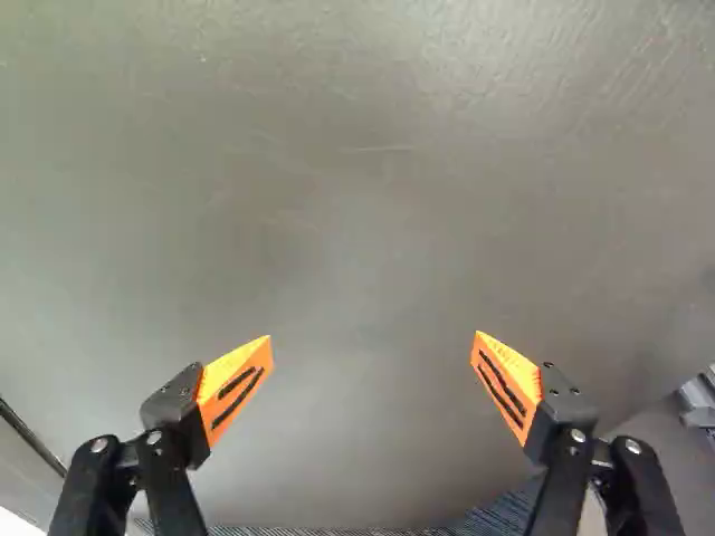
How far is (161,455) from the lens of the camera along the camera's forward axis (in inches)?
3.46

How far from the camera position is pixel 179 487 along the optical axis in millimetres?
82

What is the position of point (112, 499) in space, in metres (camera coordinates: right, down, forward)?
(-0.088, 0.076, 0.088)

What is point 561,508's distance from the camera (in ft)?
0.250

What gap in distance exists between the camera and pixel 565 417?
10.3 centimetres

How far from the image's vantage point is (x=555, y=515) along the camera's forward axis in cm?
7.5

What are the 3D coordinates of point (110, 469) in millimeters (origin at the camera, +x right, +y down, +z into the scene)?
(-89, 66, 89)

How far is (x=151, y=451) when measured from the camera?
8.9 centimetres

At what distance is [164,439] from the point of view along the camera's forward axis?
3.71 inches

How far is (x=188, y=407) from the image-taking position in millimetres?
107

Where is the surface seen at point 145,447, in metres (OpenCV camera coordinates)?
(-0.077, 0.058, 0.091)

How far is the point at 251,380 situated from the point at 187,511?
0.246 ft

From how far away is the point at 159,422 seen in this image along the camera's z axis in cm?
9.7
